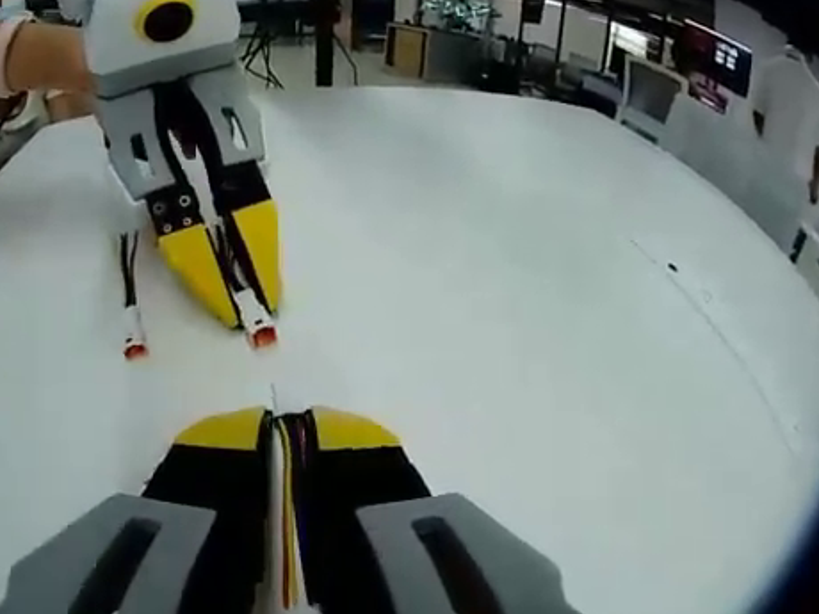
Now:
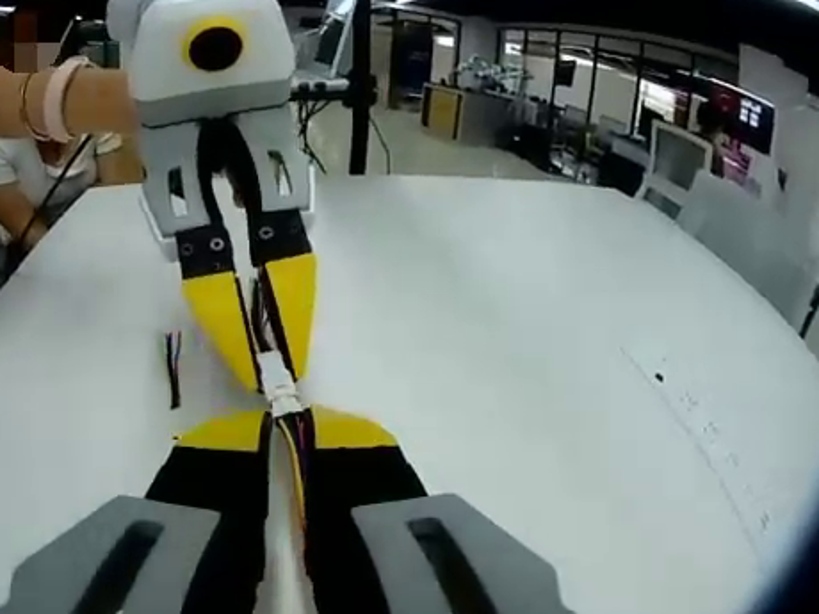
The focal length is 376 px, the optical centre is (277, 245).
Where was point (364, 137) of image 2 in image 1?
[329, 54]
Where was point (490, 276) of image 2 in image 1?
[477, 166]
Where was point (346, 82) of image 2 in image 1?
out of view
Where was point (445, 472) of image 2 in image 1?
[470, 356]
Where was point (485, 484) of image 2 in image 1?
[518, 369]
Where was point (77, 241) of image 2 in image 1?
[31, 170]
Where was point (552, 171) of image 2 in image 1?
hidden
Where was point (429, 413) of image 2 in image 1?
[437, 291]
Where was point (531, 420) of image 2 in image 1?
[552, 299]
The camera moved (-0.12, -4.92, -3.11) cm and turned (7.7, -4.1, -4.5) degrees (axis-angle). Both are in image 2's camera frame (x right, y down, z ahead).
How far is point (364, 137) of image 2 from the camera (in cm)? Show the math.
In image 1: (329, 54)
Lens distortion: too large to triangulate
Depth: about 74.0 cm
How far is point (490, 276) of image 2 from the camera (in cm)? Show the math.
In image 1: (477, 166)
Lens distortion: too large to triangulate
Depth: about 33.8 cm
